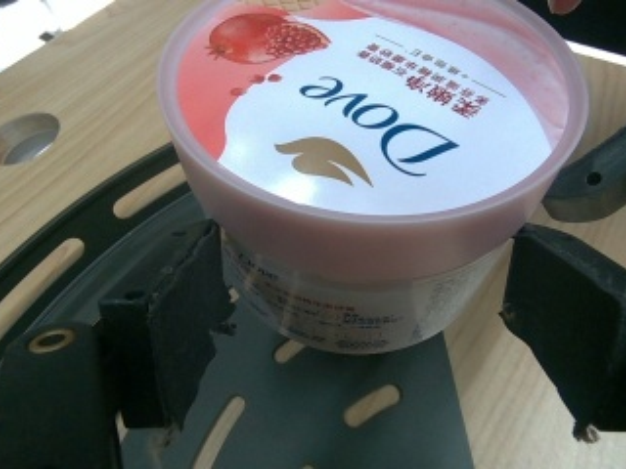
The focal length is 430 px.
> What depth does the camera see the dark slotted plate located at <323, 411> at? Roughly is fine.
17 centimetres
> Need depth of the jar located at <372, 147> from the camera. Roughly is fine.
7 centimetres
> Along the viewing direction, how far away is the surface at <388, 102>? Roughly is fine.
8 centimetres
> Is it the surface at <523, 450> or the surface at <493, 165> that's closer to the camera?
The surface at <493, 165>
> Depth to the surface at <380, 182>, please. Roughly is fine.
7 centimetres
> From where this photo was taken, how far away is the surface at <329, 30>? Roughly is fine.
9 centimetres
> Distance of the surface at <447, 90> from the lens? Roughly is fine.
8 centimetres
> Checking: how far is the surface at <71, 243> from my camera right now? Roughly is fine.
23 centimetres
